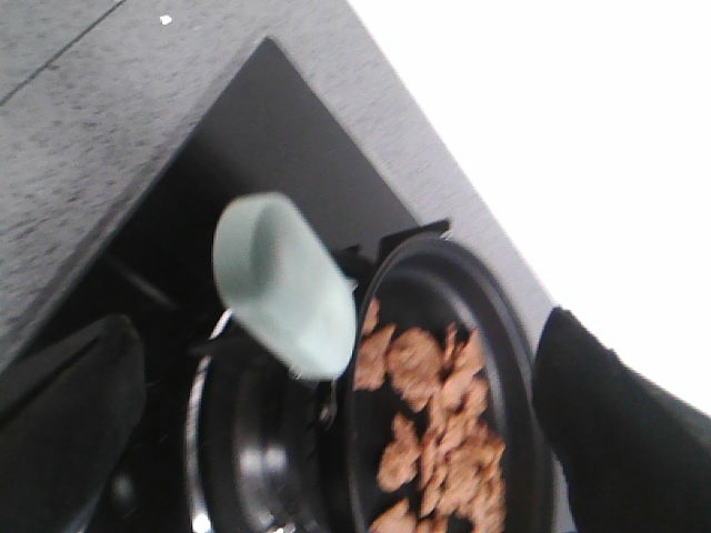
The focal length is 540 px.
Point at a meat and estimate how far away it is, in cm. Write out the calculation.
Pixel: (369, 378)
Opposite edges: (366, 389), (378, 330)
Apparent span = sqrt((378 - 366)**2 + (389 - 330)**2) = 60 px
True span ~ 2.5 cm
Depth = focal length * true span / apparent span = 540 * 2.5 / 60 = 22.5 cm
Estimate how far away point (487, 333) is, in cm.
30.0
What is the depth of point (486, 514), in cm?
25.3
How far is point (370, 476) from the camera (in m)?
0.210
